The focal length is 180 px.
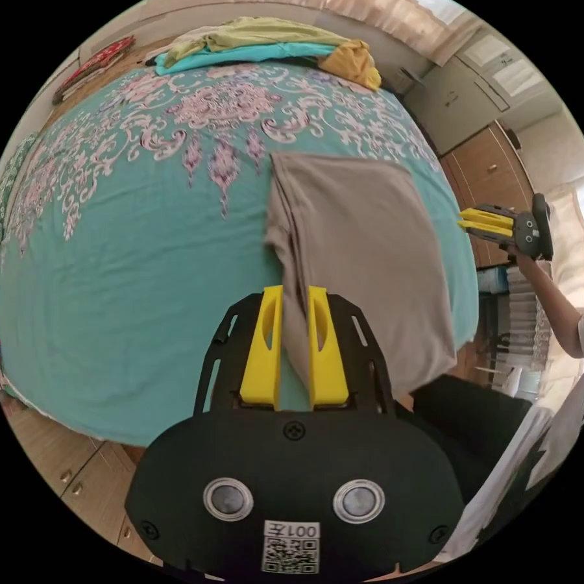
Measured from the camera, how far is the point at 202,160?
9.37 inches

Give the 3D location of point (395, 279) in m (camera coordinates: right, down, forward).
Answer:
(0.176, -0.021, 0.281)

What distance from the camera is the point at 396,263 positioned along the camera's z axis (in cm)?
28.4

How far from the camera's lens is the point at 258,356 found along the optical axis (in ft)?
0.252

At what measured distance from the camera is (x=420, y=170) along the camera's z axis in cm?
34.4

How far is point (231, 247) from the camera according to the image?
24.3 centimetres

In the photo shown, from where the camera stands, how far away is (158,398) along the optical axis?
0.668 feet

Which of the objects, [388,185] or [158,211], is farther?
[388,185]

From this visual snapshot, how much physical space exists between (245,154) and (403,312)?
380 millimetres

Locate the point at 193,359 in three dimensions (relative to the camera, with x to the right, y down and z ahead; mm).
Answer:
(-136, 93, 222)

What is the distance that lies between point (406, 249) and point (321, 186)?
0.190 m

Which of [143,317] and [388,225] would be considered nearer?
[143,317]

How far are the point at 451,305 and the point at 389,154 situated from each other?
1.291 ft

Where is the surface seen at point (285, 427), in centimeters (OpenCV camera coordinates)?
(-0.2, 4.2, 4.8)

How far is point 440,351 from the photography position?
0.277 meters

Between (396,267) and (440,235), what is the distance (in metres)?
0.200

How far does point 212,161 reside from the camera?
0.241m

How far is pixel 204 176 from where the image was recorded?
9.37 inches

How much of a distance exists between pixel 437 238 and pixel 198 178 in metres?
0.483

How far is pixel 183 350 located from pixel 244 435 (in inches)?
8.83
